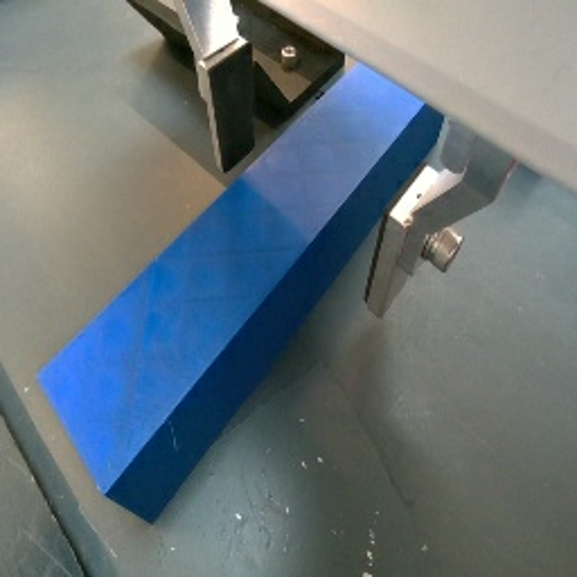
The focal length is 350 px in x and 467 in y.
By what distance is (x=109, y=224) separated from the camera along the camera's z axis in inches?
6.91

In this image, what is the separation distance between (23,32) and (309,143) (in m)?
0.259

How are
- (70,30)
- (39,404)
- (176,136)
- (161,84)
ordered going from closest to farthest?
(39,404) → (176,136) → (161,84) → (70,30)

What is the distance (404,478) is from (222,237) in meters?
0.089

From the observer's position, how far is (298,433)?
0.421ft

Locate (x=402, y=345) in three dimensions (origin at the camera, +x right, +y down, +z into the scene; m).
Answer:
(0.049, 0.018, 0.143)

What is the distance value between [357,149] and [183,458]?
10.7 centimetres

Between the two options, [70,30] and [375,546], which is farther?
[70,30]

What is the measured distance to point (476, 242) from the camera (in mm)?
166

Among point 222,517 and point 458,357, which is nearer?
point 222,517

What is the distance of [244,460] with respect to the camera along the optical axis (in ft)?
0.409

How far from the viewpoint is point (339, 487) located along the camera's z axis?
12.0 centimetres

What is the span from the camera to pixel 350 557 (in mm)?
111

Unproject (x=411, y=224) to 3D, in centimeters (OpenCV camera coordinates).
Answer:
(4.1, -1.5, 11.0)

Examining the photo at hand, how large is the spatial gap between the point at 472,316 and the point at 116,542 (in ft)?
0.489

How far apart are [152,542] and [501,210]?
0.187 metres

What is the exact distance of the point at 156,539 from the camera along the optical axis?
0.114 m

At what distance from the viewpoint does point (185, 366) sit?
3.99 inches

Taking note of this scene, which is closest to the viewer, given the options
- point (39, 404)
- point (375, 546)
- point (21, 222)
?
point (375, 546)

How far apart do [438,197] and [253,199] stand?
0.205 feet

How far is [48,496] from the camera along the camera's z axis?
0.121 metres

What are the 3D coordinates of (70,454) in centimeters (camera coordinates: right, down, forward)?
(-7.7, 4.5, 12.7)

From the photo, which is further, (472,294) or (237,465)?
(472,294)
